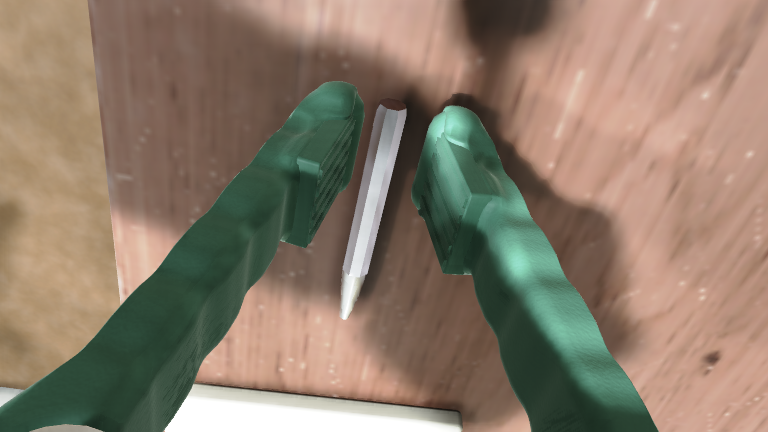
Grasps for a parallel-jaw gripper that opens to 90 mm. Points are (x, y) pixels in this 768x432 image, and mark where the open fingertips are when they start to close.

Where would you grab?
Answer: [[322, 209], [409, 225]]

